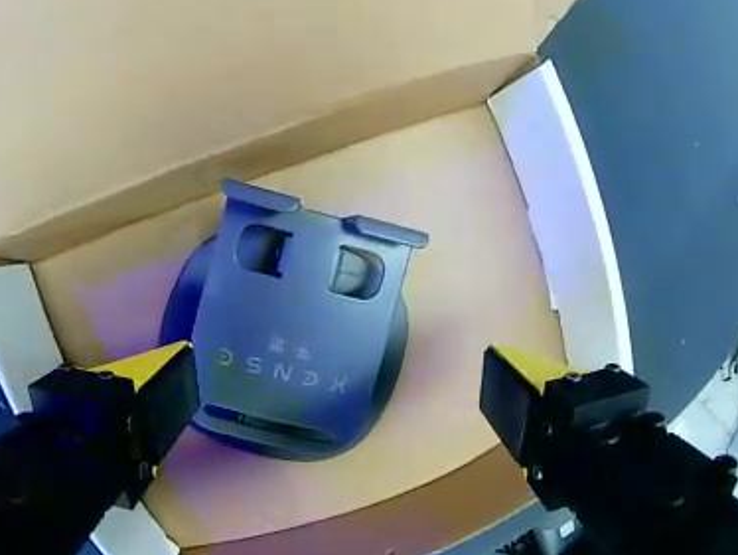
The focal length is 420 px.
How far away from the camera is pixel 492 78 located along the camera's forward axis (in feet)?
0.378

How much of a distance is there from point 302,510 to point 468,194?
13.8 centimetres

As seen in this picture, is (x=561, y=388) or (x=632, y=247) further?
(x=632, y=247)

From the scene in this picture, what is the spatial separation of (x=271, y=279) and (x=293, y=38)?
0.063 meters

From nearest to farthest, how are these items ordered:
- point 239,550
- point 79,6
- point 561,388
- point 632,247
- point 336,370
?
point 79,6 → point 561,388 → point 336,370 → point 239,550 → point 632,247

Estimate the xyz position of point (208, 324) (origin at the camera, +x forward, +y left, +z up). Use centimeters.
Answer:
(11.0, 4.4, -1.4)

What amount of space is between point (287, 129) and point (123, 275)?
8.0 cm

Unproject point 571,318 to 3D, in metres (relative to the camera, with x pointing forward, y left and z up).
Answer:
(0.147, -0.077, -0.019)

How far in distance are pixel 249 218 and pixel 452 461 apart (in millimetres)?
123

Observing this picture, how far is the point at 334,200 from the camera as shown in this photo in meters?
0.135

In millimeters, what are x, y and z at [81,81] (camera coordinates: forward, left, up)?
(63, 59, 37)

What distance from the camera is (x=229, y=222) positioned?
0.108 metres

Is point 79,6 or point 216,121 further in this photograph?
point 216,121

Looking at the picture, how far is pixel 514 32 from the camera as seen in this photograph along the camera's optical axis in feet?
0.306

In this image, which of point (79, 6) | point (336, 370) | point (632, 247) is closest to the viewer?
point (79, 6)

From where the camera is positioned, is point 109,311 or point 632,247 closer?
point 109,311

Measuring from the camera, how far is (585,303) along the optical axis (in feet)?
0.442

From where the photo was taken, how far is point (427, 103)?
11.8cm

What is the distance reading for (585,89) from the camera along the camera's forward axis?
5.99 inches

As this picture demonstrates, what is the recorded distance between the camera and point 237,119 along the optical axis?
0.281 feet

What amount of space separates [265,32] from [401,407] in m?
0.129

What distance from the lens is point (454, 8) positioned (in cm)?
8.3
